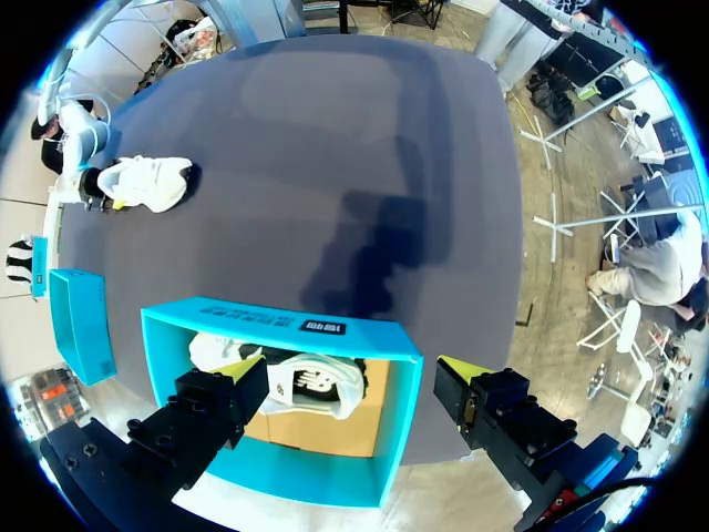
| point (442,296) depth from viewpoint | 35.9cm |
| depth at point (462,91) | 34.6cm |
| estimated depth of point (380,116) | 35.2cm |
| point (369,123) z-depth | 35.3cm |
| depth reading for point (347,98) | 35.1cm |
| point (356,128) depth | 35.3cm |
